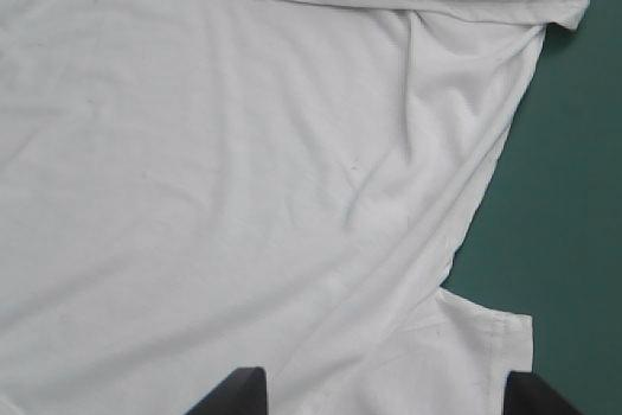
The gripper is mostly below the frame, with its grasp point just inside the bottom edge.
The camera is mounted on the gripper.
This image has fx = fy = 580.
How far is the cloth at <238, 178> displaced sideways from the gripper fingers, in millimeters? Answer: It comes to 98 mm to the left.
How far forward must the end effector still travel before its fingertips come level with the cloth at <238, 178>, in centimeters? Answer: 29.3 cm forward.
